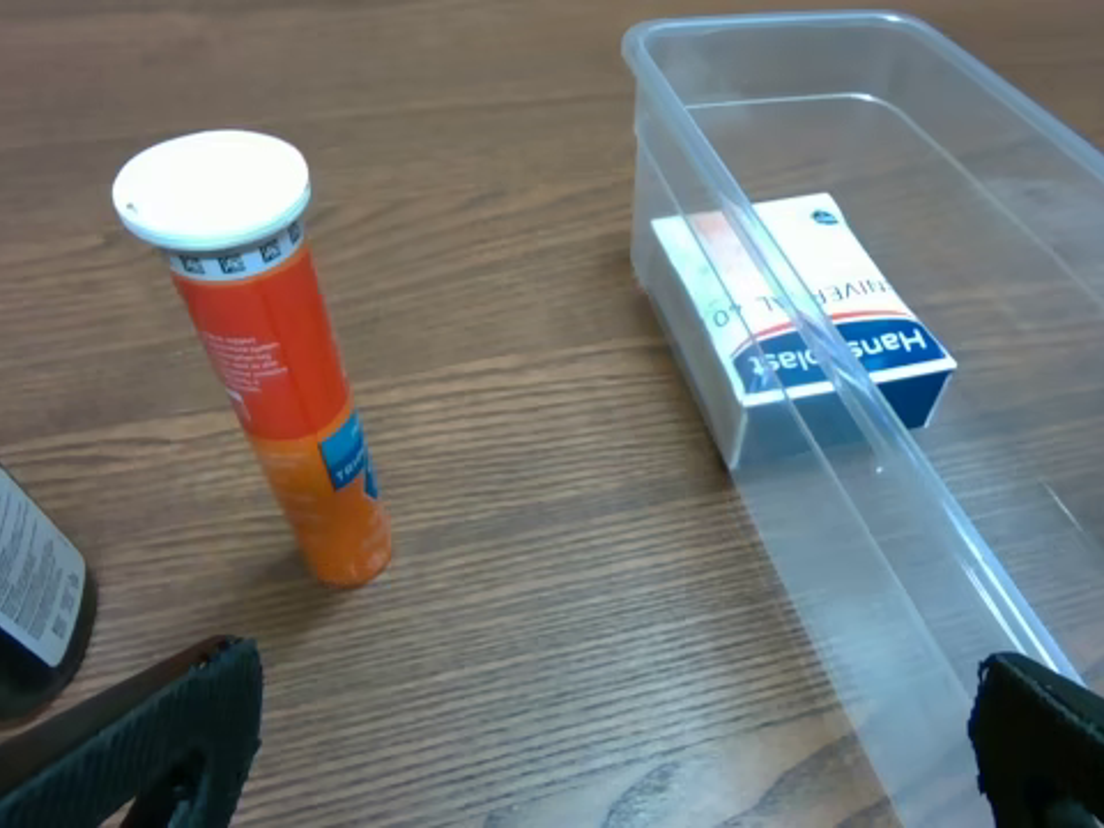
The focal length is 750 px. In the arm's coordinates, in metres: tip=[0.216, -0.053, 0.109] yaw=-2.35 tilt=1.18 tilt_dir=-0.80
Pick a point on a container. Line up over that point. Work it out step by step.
Container: at (210, 194)
Where the gripper would land: below the image
Offset right in the image ~ -0.074 m
Offset up in the image ~ 0.079 m
Image right, in the arm's axes = (cos(yaw), sin(yaw)) = (cos(-2.35), sin(-2.35)) = (-0.703, -0.711)
Image up, in the arm's axes = (-sin(yaw), cos(yaw)) = (0.711, -0.703)
Move = offset right * image right + offset up * image up = -0.074 * (-0.703, -0.711) + 0.079 * (0.711, -0.703) = (0.108, -0.003) m
Target = tip + move = (0.216, -0.053) + (0.108, -0.003) = (0.324, -0.056) m
Length of the move = sqrt(0.108**2 + (-0.003)**2) = 0.108 m
Lined up already (within 0.02 m)? 0.108 >= 0.02, so no
